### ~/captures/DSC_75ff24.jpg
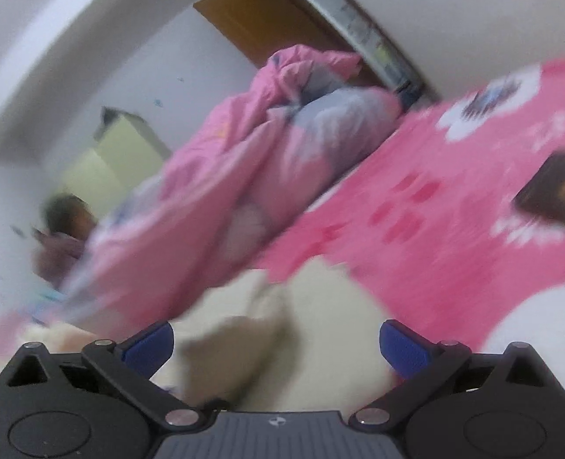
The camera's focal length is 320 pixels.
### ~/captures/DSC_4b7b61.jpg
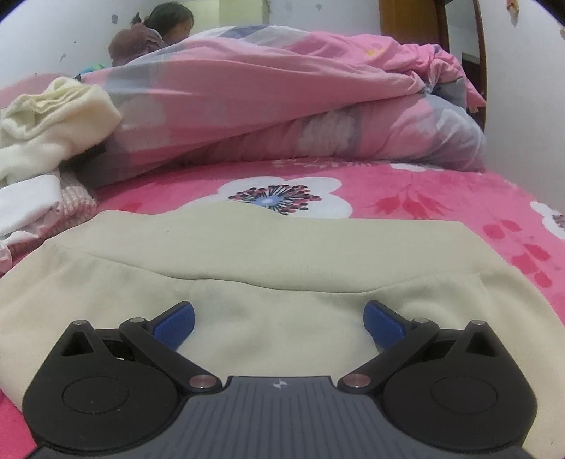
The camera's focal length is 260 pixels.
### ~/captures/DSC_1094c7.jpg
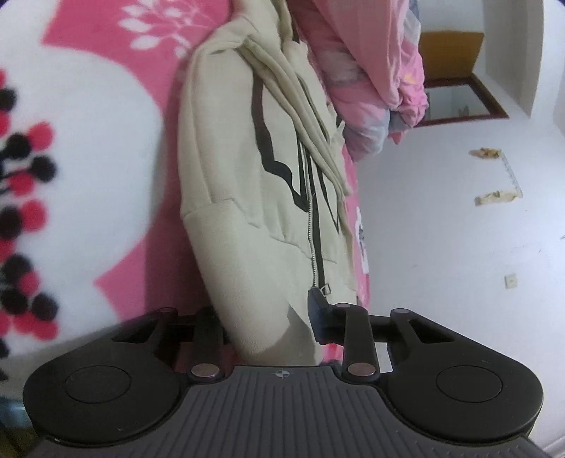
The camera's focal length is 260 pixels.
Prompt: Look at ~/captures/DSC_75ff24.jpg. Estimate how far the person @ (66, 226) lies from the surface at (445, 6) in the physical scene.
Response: approximately 184.7cm

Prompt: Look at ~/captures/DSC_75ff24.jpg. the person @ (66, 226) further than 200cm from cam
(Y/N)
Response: N

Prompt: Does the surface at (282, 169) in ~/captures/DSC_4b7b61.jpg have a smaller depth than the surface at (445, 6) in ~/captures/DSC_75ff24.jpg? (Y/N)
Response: Y

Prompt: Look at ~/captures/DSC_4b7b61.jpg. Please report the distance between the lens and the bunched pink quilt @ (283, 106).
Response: approximately 44.1cm

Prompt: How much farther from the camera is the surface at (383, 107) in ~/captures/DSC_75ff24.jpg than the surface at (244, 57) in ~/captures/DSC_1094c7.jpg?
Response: 56.0cm

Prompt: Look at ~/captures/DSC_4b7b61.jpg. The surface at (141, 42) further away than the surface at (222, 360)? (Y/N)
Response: Y

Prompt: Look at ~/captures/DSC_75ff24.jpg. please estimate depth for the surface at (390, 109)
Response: approximately 78.7cm

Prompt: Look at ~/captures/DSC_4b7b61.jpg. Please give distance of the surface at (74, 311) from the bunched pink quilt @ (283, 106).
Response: approximately 45.0cm

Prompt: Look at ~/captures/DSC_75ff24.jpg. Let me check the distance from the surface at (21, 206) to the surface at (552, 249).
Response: approximately 279.1cm

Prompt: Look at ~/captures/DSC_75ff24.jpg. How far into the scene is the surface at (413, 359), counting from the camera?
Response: approximately 9.7cm

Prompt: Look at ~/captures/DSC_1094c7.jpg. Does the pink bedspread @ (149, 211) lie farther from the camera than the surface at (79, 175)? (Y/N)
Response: Y

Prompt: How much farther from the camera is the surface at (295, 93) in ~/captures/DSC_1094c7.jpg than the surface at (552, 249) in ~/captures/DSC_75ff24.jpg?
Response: 12.3cm

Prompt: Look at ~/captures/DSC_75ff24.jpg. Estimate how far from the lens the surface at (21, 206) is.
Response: approximately 190.9cm

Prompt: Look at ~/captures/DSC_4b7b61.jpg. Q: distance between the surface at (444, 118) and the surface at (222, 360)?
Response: approximately 67.7cm

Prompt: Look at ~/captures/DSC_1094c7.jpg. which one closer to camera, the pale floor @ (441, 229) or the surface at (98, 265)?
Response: the surface at (98, 265)

